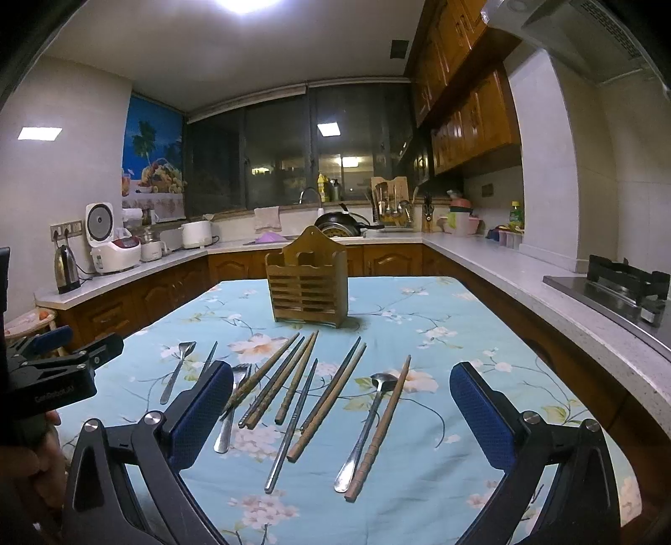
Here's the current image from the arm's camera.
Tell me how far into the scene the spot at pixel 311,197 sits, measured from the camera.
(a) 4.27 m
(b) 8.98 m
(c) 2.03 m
(c)
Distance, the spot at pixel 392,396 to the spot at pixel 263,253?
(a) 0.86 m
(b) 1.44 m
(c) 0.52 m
(b)
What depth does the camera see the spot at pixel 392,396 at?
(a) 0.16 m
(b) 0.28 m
(b)
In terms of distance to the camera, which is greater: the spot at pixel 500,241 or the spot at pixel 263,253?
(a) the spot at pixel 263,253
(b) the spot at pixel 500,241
(a)
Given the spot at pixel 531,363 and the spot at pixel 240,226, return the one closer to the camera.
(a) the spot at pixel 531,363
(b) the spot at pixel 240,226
(a)
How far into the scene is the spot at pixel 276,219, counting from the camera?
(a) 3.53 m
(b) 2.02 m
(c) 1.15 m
(b)
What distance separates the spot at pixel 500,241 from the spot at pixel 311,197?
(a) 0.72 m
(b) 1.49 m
(b)
